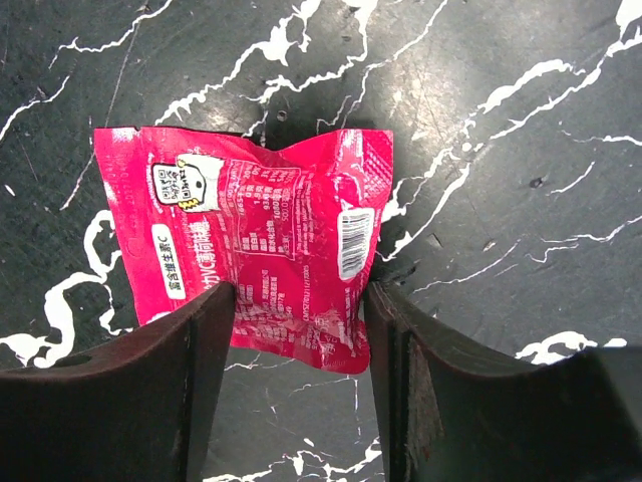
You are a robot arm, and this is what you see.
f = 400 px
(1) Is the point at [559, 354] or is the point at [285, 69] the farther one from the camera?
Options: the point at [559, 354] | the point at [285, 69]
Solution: the point at [559, 354]
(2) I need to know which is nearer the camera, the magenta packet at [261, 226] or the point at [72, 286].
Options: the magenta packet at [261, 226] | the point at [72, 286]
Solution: the magenta packet at [261, 226]
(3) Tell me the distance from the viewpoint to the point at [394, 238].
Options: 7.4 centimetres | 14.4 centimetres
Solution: 14.4 centimetres
